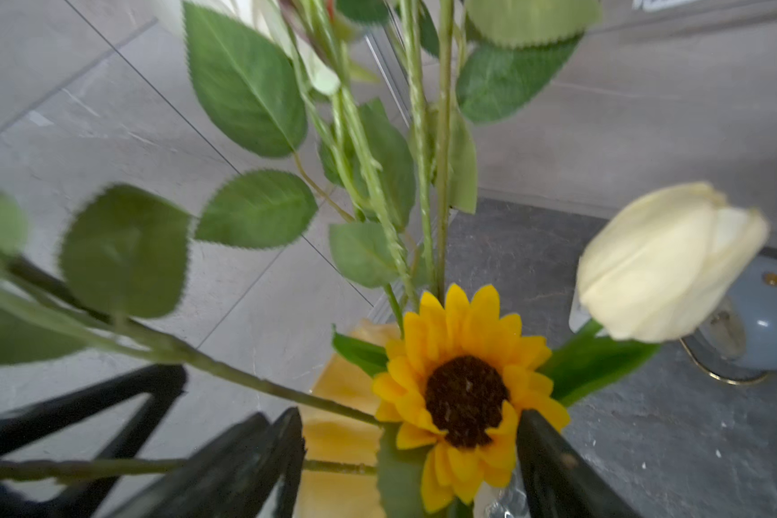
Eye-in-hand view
Q1. Counting pixel columns from the left edge, does the leaf @ 255,197 come after the middle column?
A1. no

Q2. Suppose a robot must pull the leaf @ 255,197, not push it, so it lines up with the image centre. Which side of the leaf @ 255,197 should the gripper hold, left or right?
A2. right

